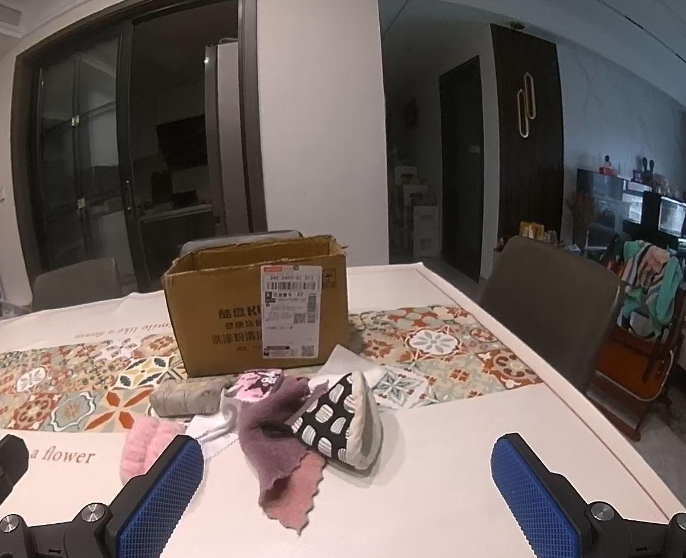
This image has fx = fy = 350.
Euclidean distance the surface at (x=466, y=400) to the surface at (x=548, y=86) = 302cm.
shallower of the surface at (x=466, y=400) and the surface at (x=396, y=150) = The surface at (x=466, y=400).
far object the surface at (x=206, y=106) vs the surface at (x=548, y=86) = The surface at (x=548, y=86).
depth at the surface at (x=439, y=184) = 366cm.
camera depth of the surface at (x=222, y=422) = 35cm.
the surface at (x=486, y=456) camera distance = 28cm.
